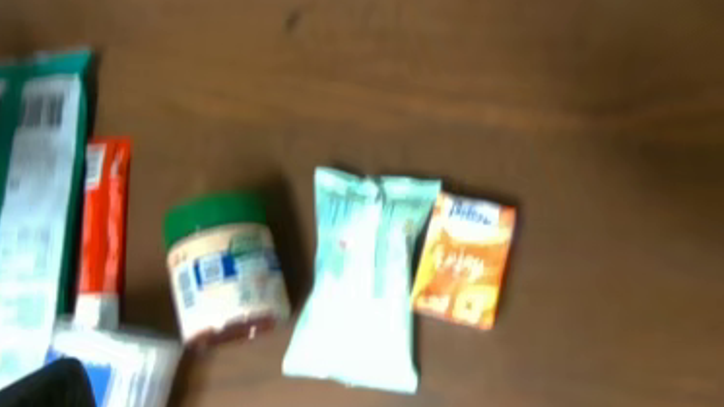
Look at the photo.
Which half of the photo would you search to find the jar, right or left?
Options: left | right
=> left
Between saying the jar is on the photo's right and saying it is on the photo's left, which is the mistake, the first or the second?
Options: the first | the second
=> the first
